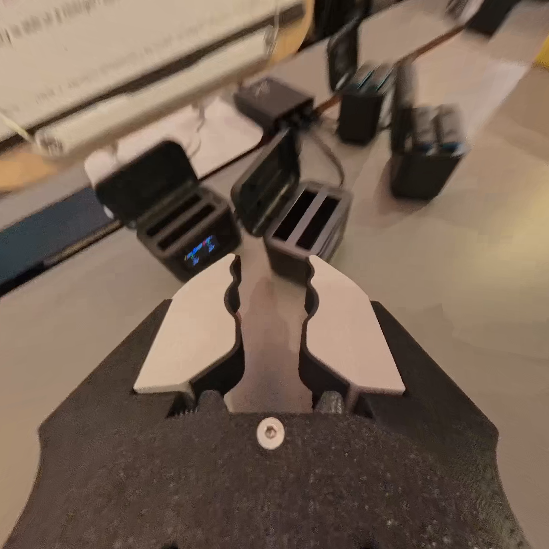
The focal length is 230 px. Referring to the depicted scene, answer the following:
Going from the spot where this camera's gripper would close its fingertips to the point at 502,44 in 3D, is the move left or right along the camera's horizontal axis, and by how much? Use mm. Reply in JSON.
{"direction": "right", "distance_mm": 355}

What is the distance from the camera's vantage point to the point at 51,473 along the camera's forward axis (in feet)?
0.150

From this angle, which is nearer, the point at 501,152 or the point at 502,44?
the point at 501,152

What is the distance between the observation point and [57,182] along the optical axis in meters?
0.325

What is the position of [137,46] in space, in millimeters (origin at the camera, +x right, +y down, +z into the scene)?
(-102, -170, 171)

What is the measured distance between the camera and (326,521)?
0.038 m

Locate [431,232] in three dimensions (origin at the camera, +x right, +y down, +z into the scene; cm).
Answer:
(14.7, -3.9, 21.5)

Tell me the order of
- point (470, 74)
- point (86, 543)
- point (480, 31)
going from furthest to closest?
point (470, 74)
point (480, 31)
point (86, 543)

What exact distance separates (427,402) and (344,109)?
29.6 centimetres

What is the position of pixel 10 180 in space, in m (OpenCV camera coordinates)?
(-0.194, -0.069, 0.169)

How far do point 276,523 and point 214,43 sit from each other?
284mm

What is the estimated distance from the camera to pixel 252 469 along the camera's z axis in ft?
0.144

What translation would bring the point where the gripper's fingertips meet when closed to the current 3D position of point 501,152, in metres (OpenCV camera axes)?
(0.250, -0.124, 0.108)

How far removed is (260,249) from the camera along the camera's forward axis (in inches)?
9.07

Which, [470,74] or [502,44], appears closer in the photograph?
[470,74]

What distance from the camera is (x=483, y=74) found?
1.067 feet

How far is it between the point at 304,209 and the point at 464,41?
1.531 feet

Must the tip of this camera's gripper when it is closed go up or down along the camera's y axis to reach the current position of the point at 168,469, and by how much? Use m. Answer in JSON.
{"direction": "down", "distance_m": 0.046}

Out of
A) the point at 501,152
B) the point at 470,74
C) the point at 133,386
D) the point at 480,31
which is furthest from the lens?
the point at 470,74

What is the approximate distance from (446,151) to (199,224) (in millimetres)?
215

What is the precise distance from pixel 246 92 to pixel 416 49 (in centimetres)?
30.3

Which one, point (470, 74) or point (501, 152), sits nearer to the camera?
point (501, 152)

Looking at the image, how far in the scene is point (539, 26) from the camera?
1.211 ft

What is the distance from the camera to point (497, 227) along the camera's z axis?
0.209 m

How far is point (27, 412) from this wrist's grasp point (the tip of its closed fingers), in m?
0.228

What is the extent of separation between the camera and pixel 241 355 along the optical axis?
7.4 centimetres

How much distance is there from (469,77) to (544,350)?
1.248ft
